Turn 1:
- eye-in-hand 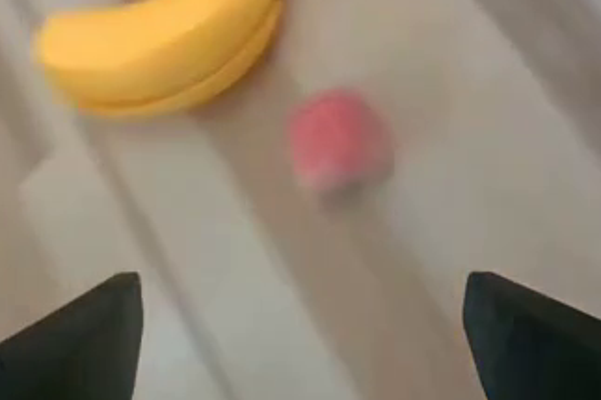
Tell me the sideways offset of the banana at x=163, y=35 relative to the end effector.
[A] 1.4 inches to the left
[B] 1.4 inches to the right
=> A
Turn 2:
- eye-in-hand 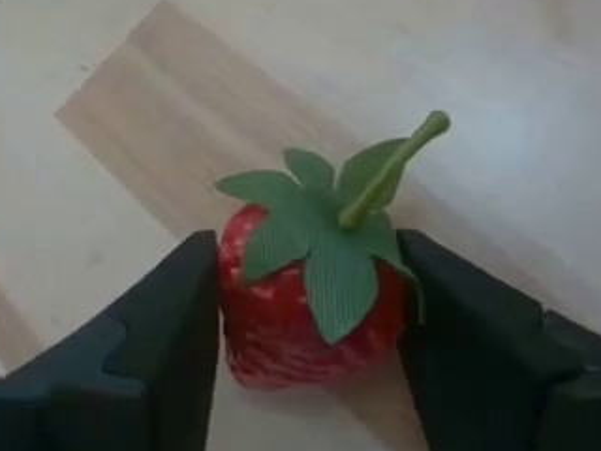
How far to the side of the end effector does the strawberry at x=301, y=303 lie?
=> 0.1 inches to the left.
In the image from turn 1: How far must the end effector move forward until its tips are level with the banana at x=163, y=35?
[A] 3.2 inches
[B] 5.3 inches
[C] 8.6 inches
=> A
